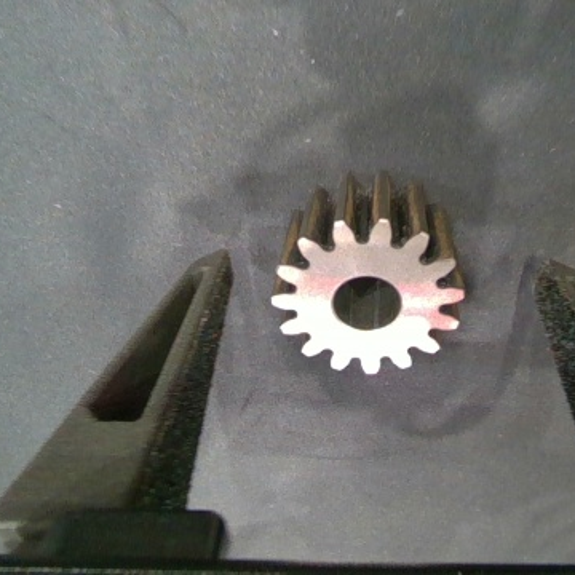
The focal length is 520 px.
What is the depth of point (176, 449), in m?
0.081
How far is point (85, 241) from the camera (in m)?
0.136
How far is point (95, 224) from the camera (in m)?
0.133
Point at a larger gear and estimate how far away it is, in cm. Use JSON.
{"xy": [360, 253], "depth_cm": 10.2}
